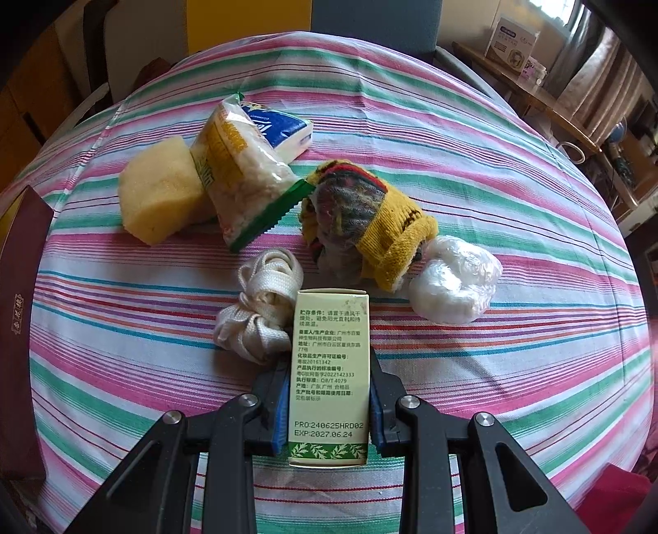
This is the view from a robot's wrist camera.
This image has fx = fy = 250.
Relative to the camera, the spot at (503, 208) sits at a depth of eighteen centimetres.
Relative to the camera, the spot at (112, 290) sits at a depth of twelve centimetres.
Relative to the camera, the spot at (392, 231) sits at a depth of eleven centimetres.
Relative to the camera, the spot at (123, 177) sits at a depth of twelve centimetres.
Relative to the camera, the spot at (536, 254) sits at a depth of sixteen centimetres.
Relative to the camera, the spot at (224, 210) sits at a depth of twelve centimetres.
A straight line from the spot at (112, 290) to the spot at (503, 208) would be thirty-one centimetres long.
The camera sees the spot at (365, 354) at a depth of ten centimetres.
